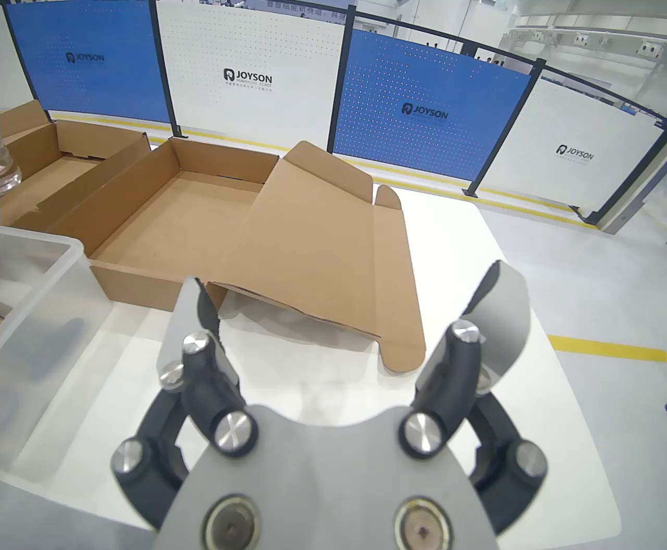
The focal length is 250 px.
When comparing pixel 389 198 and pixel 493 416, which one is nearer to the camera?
pixel 493 416

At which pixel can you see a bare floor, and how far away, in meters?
[514,220], 2.216 meters

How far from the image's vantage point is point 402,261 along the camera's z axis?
415mm

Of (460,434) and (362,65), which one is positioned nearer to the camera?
(460,434)

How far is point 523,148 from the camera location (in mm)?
2140

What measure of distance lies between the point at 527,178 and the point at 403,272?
2766 millimetres

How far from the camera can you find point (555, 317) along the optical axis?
148.1 cm

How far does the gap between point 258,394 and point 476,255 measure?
434 millimetres

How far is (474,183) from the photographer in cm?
243.0

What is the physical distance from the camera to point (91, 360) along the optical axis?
0.801ft

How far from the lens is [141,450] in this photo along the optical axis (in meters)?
0.062

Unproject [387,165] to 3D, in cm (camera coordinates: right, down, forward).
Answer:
(54.7, -98.5, 243.9)

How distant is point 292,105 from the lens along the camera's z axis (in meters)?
2.121

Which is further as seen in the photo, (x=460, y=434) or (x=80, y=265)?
(x=460, y=434)

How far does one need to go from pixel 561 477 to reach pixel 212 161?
27.25 inches

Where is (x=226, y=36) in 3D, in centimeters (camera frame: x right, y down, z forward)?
(-80.9, -175.8, 179.3)

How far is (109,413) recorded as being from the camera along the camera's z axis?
0.217 metres

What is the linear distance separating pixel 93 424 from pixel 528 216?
3.037 metres
